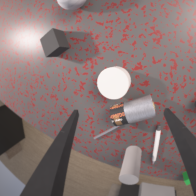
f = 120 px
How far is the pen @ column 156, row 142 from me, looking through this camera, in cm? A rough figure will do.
Around 18 centimeters
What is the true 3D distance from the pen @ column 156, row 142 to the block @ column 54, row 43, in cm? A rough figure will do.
Around 23 centimeters
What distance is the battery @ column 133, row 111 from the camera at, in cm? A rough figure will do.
Around 16 centimeters
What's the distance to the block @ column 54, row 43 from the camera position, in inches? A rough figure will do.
Around 7 inches
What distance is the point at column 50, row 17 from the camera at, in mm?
Around 191 millimeters
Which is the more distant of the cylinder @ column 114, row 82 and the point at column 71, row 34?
The point at column 71, row 34
